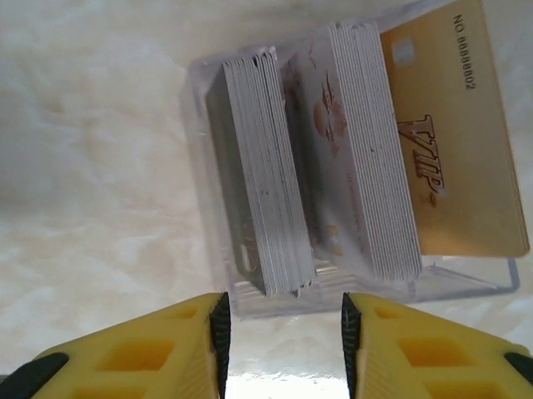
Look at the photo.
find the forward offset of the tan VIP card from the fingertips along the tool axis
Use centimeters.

Around 5.3 cm

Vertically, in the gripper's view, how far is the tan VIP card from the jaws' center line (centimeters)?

2.6 cm up

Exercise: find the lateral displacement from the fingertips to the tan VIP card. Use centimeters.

5.8 cm to the right

